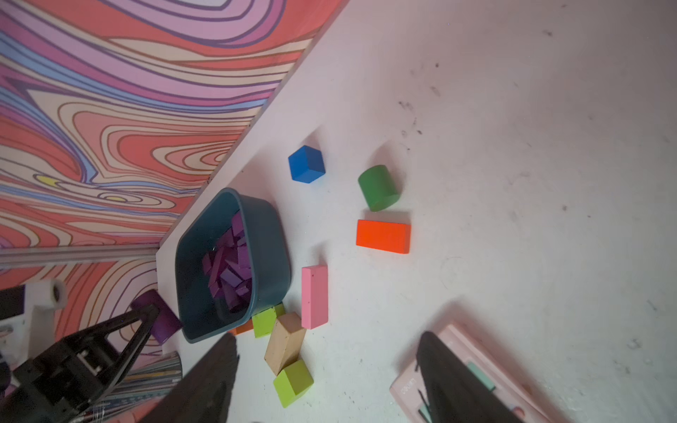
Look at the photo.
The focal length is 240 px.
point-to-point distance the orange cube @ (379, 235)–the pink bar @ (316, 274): 3.4 in
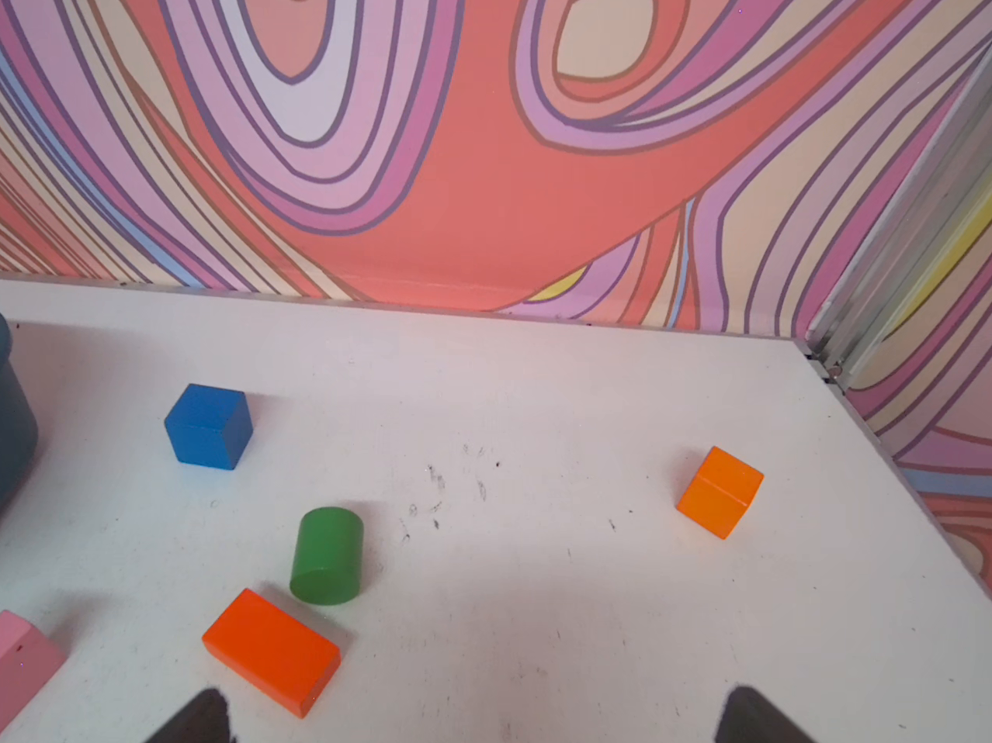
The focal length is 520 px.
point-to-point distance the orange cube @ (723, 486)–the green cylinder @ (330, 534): 8.0 in
